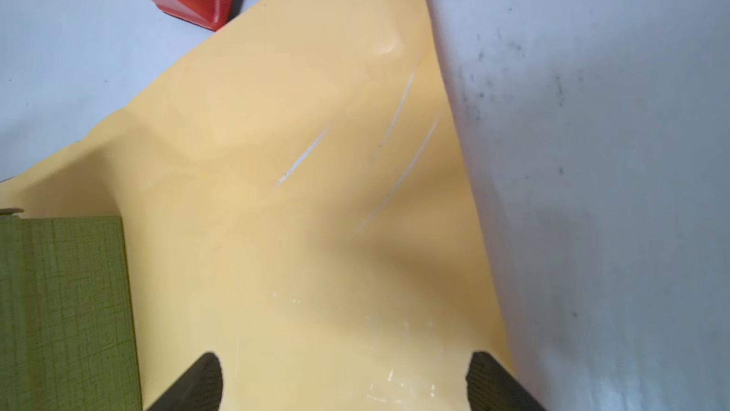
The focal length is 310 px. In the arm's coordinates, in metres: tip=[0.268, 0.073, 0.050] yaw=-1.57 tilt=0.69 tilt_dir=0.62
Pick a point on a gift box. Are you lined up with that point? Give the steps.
Gift box: pixel (7, 331)
Where the gripper would land, going straight down: (385, 327)
Offset right in the picture ~ -0.167 m
Offset up in the picture ~ -0.006 m
Picture right, in the arm's axes = (cos(yaw), sin(yaw)) = (cos(-1.57), sin(-1.57)) = (0.001, -1.000)
Picture up, in the arm's axes = (-sin(yaw), cos(yaw)) = (1.000, 0.001)
Move = offset right * picture right + offset up * picture up = -0.167 * (0.001, -1.000) + (-0.006) * (1.000, 0.001) = (-0.006, 0.167) m
Target = tip + move = (0.268, 0.073) + (-0.006, 0.167) = (0.262, 0.240) m
Distance to move = sqrt((-0.006)**2 + 0.167**2) = 0.167 m
Lined up (within 0.02 m)? 0.167 >= 0.02, so no
